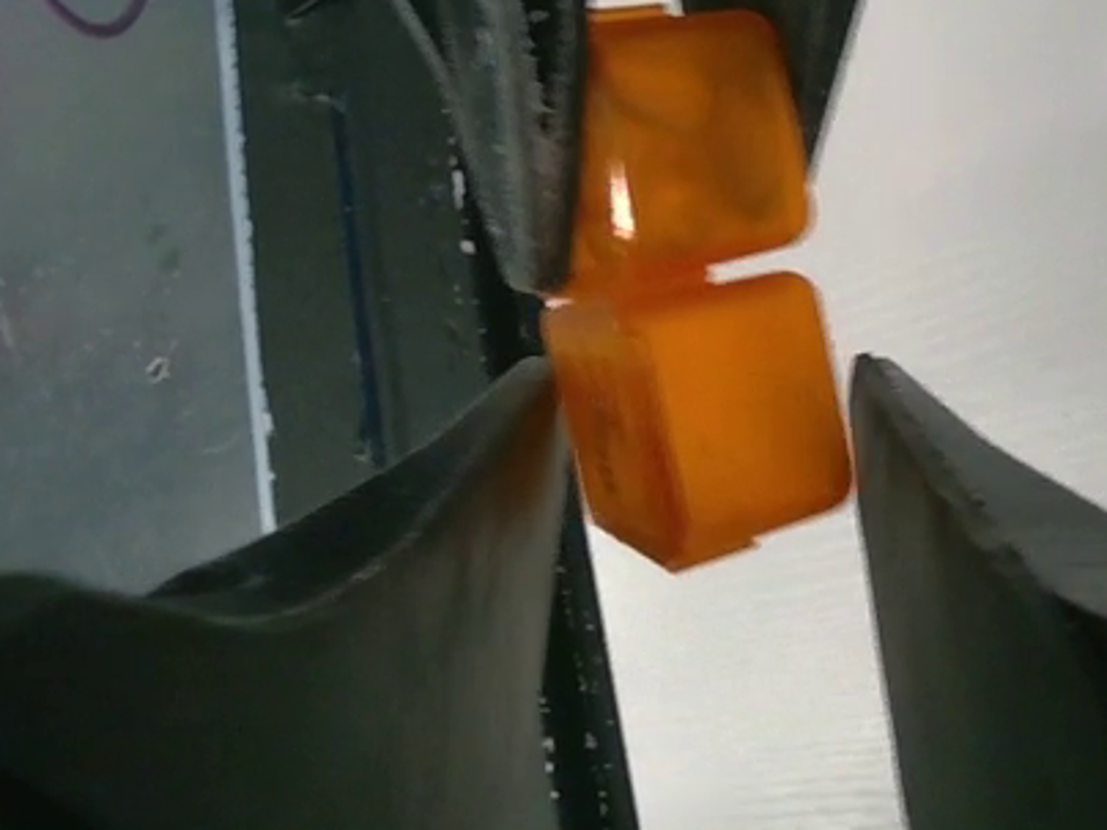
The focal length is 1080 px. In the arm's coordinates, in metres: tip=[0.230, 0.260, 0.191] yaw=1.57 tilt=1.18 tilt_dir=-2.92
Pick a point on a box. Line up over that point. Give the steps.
Box: at (705, 404)
Going straight down, the gripper lands at: (708, 380)
Error right in the image ≈ 0.020 m
Error up in the image ≈ -0.007 m
Image right, in the arm's axes = (cos(yaw), sin(yaw)) = (cos(1.57), sin(1.57)) = (0.001, 1.000)
Image up, in the arm's axes = (-sin(yaw), cos(yaw)) = (-1.000, 0.001)
Move = error right × image right + error up × image up = 0.020 × (0.001, 1.000) + (-0.007) × (-1.000, 0.001) = (0.007, 0.020) m
Target = tip + move = (0.230, 0.260) + (0.007, 0.020) = (0.237, 0.280) m
Length of the move = √(0.007² + 0.020²) = 0.021 m
Already lined up (within 0.02 m)? 0.021 ≥ 0.02, so no
